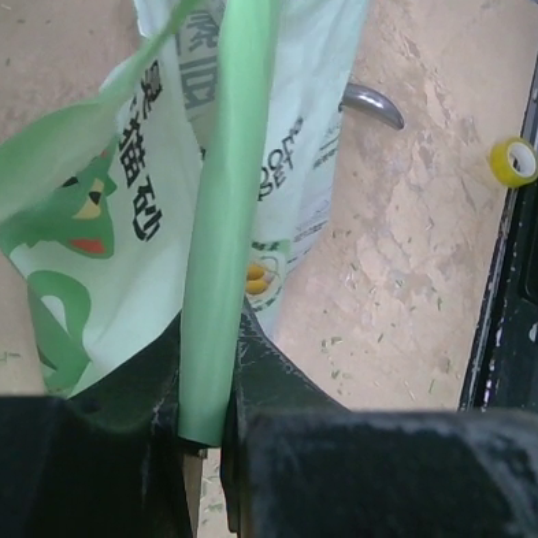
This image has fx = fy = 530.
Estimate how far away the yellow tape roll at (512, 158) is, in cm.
49.8
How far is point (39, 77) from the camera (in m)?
0.383
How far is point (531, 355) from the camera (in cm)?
47.1
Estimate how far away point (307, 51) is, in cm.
16.4
